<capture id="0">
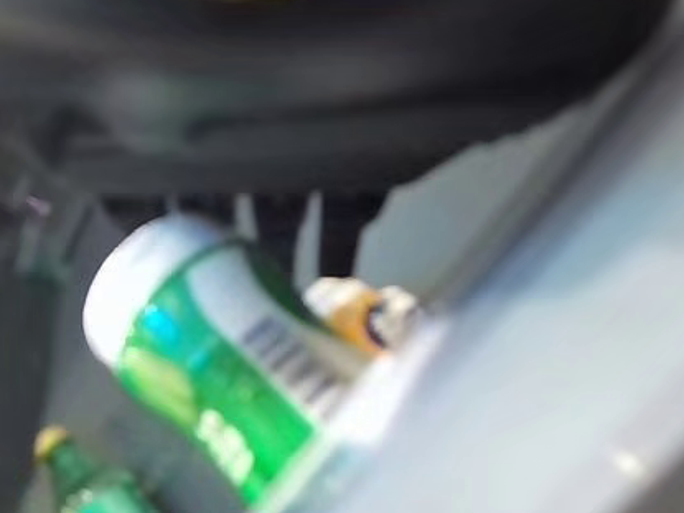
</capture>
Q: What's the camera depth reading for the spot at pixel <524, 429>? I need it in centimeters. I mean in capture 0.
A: 5.5 centimeters.
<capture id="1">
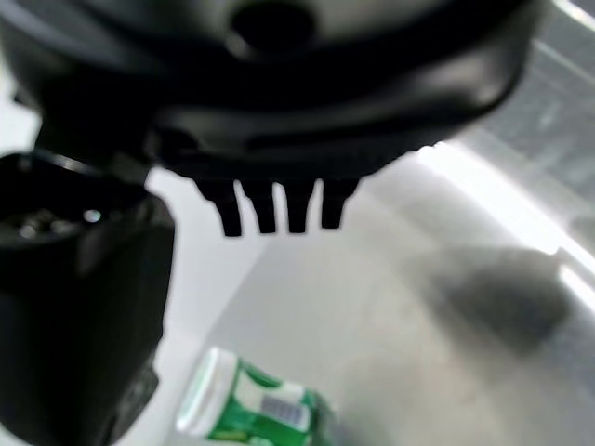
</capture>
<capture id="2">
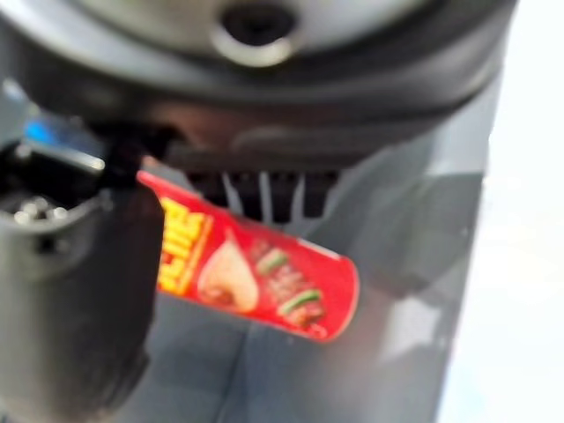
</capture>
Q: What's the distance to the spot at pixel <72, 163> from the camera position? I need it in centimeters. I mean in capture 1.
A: 6.3 centimeters.
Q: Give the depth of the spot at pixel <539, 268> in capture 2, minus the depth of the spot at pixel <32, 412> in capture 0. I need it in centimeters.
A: 3.9 centimeters.
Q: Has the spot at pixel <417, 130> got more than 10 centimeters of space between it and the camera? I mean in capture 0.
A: No.
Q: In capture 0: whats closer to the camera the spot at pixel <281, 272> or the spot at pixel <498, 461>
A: The spot at pixel <498, 461>.
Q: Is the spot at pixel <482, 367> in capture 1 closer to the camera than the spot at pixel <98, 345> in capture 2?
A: No.
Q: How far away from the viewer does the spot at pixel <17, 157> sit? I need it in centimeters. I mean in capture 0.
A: 6.0 centimeters.
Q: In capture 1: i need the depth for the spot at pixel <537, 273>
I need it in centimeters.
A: 13.8 centimeters.
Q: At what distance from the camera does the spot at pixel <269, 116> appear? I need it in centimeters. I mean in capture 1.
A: 5.4 centimeters.
